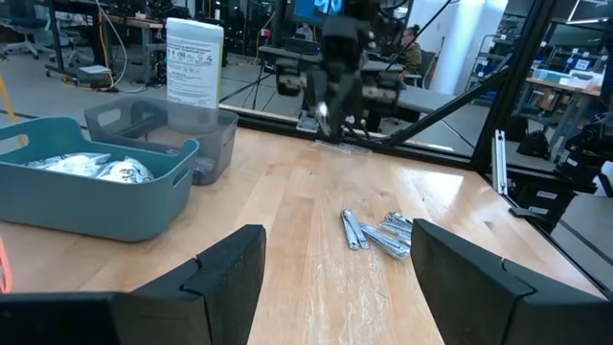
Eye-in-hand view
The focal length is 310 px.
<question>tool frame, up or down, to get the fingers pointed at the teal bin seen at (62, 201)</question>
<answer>down</answer>
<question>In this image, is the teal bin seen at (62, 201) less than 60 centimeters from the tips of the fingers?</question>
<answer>yes</answer>
